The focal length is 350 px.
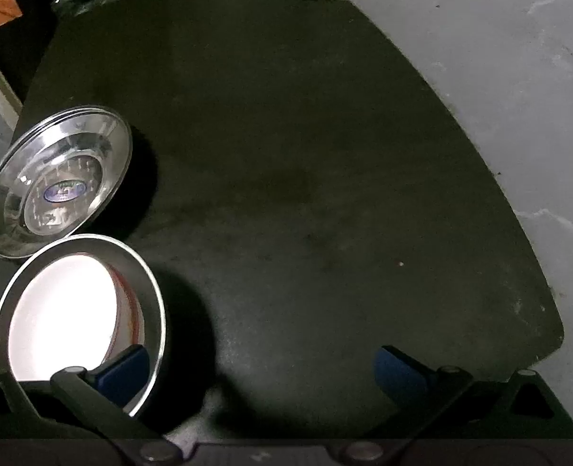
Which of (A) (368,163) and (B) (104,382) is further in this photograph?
(A) (368,163)

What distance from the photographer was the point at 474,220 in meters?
0.260

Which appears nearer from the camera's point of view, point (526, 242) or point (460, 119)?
point (526, 242)

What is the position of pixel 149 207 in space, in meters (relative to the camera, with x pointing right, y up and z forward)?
(-0.108, 0.022, 0.265)

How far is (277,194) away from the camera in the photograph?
0.883 feet

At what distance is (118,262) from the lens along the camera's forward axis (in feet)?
0.619

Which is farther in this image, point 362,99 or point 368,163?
point 362,99

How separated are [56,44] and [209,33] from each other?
0.926 ft

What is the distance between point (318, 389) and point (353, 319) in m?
0.051

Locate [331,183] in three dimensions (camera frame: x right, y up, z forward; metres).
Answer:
(0.036, 0.039, 0.275)

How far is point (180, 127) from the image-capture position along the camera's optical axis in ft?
1.011

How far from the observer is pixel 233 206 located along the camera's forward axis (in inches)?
10.41

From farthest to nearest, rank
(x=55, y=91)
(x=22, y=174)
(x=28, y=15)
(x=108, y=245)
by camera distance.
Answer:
(x=28, y=15) > (x=55, y=91) > (x=22, y=174) > (x=108, y=245)

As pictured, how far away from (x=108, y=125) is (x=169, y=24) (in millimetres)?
242

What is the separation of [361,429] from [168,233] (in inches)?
7.58

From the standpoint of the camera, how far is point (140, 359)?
0.370 feet

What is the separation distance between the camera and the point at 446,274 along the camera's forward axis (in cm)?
23.8

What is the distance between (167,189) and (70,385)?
21.8 cm

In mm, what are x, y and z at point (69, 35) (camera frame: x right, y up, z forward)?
(-350, 341, 436)

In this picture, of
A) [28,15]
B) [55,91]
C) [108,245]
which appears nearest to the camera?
[108,245]

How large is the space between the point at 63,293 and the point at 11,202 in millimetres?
174

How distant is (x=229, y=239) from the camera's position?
251 millimetres

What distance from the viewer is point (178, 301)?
0.750 ft
